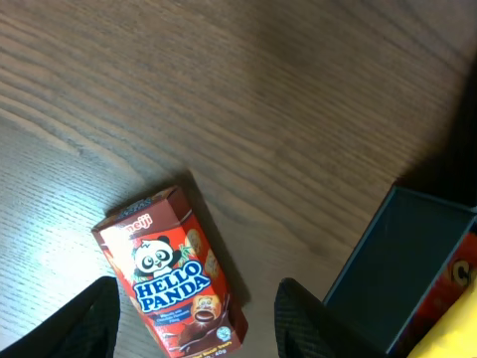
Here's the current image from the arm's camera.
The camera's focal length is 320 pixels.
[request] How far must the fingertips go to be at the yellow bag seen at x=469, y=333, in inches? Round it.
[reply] 10
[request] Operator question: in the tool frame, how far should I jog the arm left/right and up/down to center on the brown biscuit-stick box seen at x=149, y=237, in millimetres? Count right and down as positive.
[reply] [-33, 73]
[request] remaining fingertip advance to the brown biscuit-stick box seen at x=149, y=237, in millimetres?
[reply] 127
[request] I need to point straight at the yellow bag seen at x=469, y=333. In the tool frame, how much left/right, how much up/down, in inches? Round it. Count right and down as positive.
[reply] [8, 5]
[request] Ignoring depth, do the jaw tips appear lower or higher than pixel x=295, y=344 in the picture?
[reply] higher
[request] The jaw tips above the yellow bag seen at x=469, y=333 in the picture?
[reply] yes
